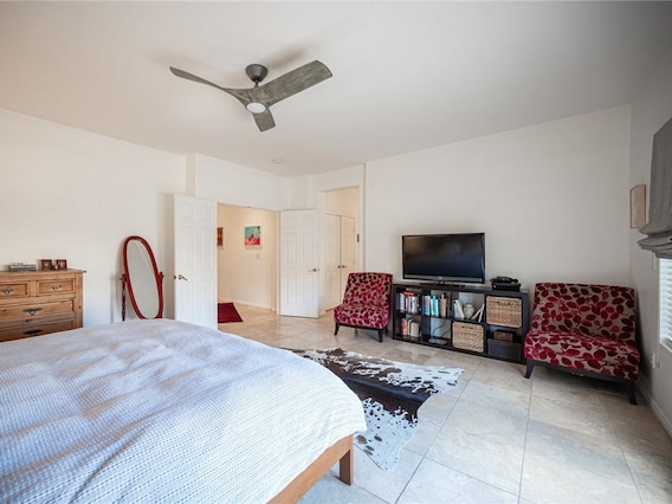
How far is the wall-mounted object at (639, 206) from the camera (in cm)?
259.6
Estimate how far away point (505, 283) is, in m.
3.408
